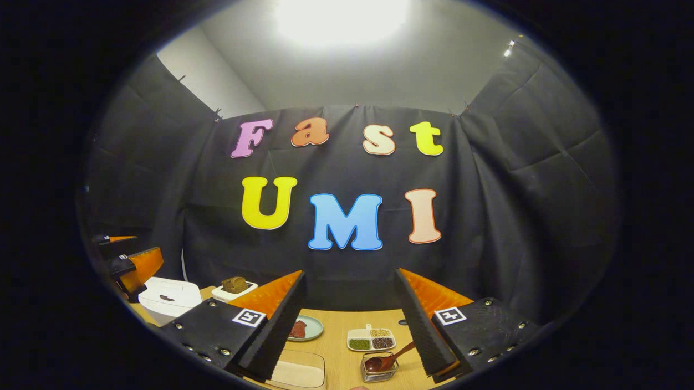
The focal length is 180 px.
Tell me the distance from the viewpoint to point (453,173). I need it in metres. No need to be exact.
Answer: 0.91 metres from the camera.
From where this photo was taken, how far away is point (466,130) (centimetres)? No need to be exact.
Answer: It's about 100 centimetres away.
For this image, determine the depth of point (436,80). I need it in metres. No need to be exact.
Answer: Roughly 1.29 metres.
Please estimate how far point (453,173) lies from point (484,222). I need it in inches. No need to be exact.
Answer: About 15 inches apart.
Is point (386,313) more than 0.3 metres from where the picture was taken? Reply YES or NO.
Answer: YES
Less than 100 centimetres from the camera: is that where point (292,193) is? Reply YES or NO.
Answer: YES
